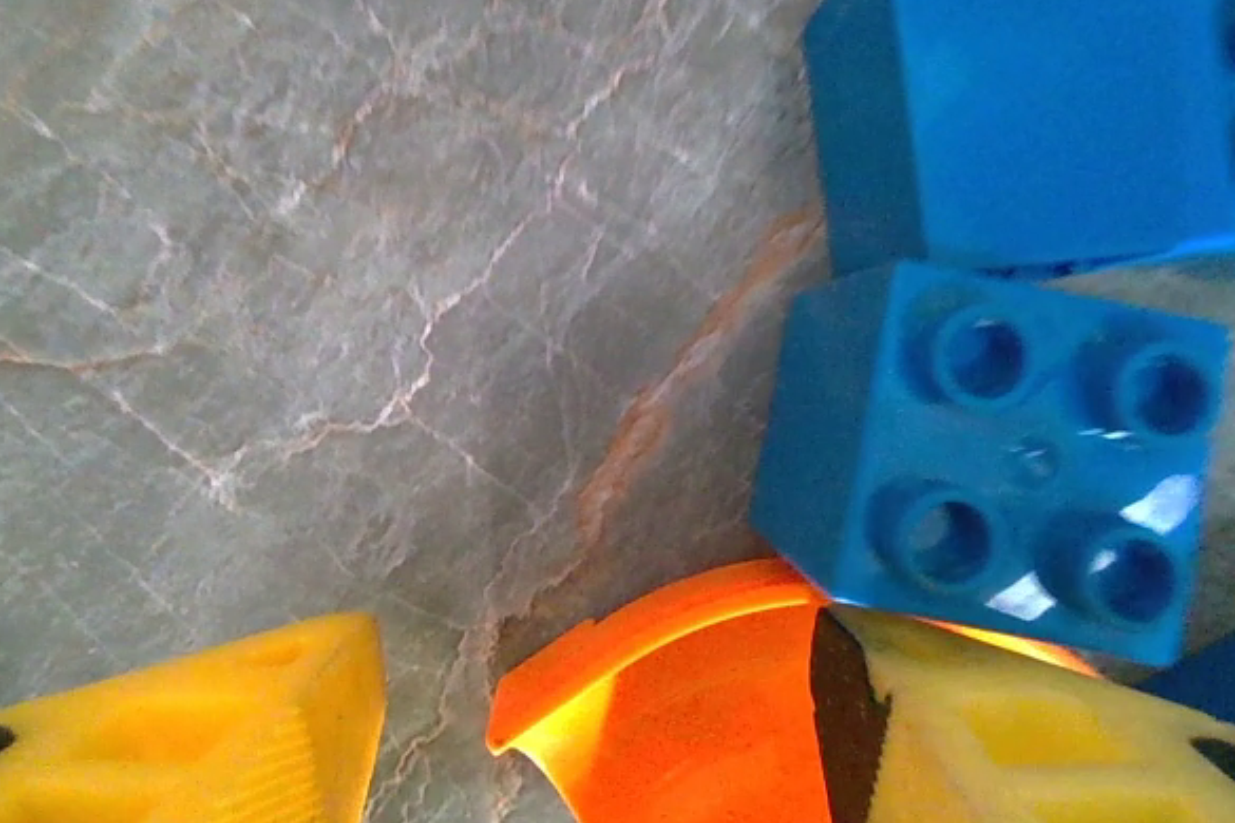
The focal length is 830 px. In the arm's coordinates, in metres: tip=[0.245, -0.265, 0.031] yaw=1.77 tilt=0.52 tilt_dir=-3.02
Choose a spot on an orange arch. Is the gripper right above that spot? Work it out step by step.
Orange arch: at (697, 733)
Spot straight below the gripper: (589, 637)
Offset right in the image ≈ 0.014 m
Offset up in the image ≈ -0.017 m
Image right, in the arm's axes = (cos(yaw), sin(yaw)) = (cos(1.77), sin(1.77)) = (-0.198, 0.980)
Image up, in the arm's axes = (-sin(yaw), cos(yaw)) = (-0.980, -0.198)
Move = offset right * image right + offset up * image up = 0.014 * (-0.198, 0.980) + (-0.017) * (-0.980, -0.198) = (0.014, 0.017) m
Goal = tip + move = (0.245, -0.265) + (0.014, 0.017) = (0.259, -0.248) m
Length of the move = sqrt(0.014^2 + 0.017^2) = 0.022 m
Lined up (within 0.02 m)? 0.022 >= 0.02, so no
